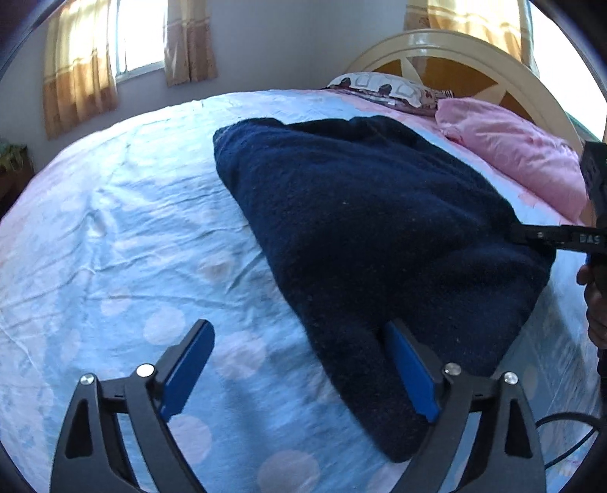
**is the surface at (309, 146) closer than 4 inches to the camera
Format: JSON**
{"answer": false}

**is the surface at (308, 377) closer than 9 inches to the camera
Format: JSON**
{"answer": true}

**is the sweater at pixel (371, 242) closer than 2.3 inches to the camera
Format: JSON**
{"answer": false}

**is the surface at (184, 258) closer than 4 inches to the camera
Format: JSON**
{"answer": false}

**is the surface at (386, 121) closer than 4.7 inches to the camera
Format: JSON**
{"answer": false}

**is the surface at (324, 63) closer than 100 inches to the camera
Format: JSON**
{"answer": true}

